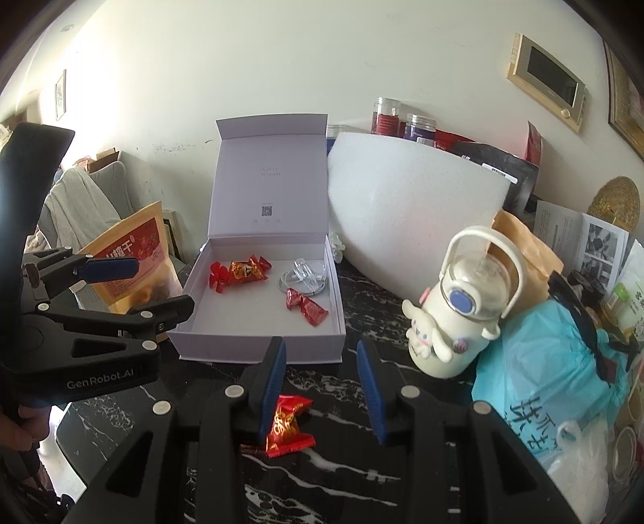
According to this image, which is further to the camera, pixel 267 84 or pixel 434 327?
pixel 267 84

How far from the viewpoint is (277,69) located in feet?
1.601

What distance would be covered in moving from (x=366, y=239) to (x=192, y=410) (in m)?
0.381

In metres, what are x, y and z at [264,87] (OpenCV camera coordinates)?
(-0.149, -0.463, 0.524)

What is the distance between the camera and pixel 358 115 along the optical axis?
1.671 ft

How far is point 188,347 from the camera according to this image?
26.9 centimetres

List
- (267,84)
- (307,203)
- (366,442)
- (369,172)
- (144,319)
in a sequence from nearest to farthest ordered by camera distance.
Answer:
(144,319), (366,442), (369,172), (307,203), (267,84)

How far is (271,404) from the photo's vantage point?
7.7 cm

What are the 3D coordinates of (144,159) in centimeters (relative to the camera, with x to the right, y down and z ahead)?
(-72.5, -43.5, 76.5)

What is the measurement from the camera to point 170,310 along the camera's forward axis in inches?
4.99

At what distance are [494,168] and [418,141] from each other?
0.143 m

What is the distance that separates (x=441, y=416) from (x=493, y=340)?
11.11 inches

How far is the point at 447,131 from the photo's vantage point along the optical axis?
1.493ft

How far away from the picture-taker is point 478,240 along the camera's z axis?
11.86 inches

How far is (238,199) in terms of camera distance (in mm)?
437

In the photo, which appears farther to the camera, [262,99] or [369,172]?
[262,99]

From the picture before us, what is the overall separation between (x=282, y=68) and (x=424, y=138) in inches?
15.89
